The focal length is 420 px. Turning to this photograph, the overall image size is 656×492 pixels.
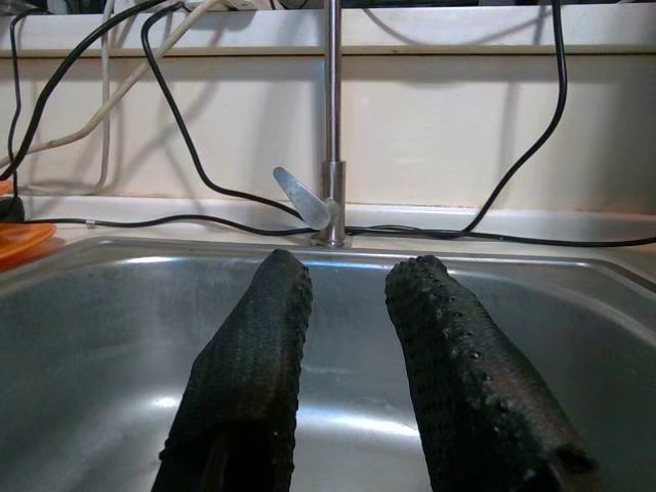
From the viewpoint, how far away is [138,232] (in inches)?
18.91

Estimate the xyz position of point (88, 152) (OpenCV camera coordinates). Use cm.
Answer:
(-30.6, -11.0, 51.3)

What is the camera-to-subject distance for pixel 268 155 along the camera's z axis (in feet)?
1.597

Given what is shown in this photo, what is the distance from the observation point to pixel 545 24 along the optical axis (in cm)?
38.9

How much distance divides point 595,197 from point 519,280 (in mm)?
180

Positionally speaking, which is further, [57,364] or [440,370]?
[57,364]

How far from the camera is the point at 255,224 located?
487 mm

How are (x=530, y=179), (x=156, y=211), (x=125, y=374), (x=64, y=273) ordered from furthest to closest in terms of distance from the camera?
(x=156, y=211)
(x=530, y=179)
(x=125, y=374)
(x=64, y=273)

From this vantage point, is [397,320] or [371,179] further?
[371,179]

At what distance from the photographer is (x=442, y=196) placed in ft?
1.546

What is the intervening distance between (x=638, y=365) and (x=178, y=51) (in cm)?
50.5

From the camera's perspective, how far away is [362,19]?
406 millimetres

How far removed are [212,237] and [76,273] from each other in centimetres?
14.1

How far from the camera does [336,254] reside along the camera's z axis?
0.402 m

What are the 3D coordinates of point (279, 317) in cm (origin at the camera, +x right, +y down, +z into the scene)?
(-0.9, 1.4, 7.2)

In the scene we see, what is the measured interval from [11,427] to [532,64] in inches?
22.85

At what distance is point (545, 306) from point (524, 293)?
0.020 metres

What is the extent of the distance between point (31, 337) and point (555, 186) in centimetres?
53.1

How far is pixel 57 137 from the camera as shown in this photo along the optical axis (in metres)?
0.510

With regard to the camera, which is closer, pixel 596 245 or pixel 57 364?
pixel 57 364

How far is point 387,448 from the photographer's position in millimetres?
386

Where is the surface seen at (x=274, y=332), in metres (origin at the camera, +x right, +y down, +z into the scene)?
(-0.009, 0.016, 0.067)

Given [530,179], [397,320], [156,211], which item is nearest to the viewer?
[397,320]
